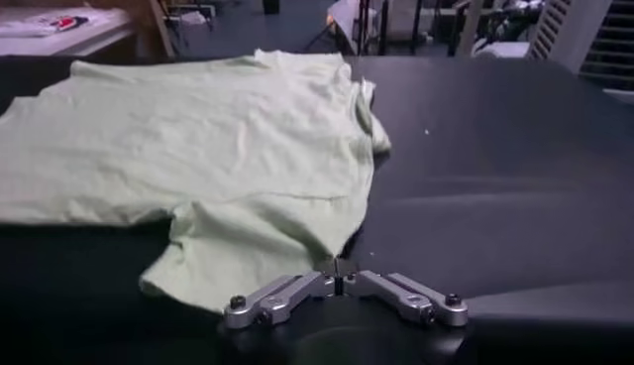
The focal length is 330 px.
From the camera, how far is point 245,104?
19.60 inches

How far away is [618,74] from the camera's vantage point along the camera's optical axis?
98.1 cm

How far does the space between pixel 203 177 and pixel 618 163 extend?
0.473 meters

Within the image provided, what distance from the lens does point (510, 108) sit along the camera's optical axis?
480 mm

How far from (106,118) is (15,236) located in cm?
22.6

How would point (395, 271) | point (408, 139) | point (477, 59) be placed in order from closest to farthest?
point (395, 271), point (408, 139), point (477, 59)

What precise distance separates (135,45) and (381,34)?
1515mm

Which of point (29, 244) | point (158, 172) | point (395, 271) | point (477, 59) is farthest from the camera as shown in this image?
point (477, 59)

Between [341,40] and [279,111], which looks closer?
[279,111]

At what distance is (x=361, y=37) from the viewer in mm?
2272

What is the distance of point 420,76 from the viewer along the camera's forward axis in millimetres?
581

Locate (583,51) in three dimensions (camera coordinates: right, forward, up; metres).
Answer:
(0.796, 0.971, 0.411)

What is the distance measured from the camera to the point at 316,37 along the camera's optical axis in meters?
3.644

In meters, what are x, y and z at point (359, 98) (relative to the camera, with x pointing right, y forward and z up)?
(0.060, 0.485, 0.133)

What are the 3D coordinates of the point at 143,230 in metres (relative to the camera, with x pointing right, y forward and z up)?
(-0.168, 0.311, -0.040)

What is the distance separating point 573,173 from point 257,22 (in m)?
4.837

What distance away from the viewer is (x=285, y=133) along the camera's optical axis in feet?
1.401

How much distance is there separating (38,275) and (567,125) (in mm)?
620

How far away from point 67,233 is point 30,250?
3.0 cm

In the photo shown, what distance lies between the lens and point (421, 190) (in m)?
0.342

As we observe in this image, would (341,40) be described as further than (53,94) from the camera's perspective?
Yes

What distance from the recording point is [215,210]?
288mm

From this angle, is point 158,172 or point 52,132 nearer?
point 158,172
